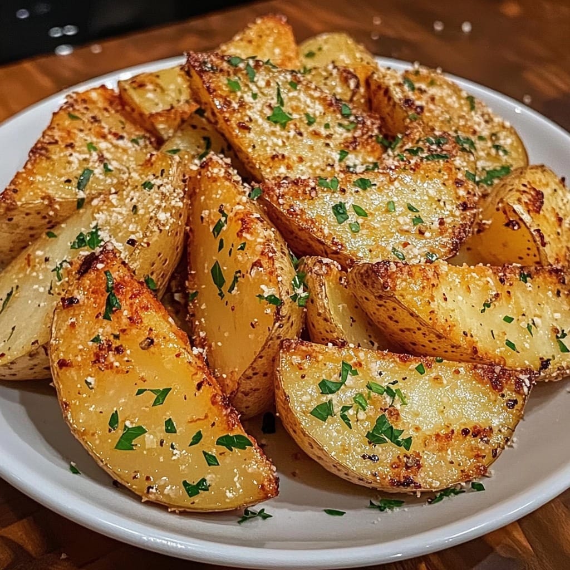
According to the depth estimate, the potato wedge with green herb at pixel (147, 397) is 28.4 cm from the camera.
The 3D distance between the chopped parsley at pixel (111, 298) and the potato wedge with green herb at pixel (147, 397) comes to 3.0 cm.
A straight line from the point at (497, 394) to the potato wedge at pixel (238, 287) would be 7.9 cm long.
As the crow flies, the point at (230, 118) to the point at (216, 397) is 9.7 cm.
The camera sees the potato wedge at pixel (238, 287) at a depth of 30.5 cm.
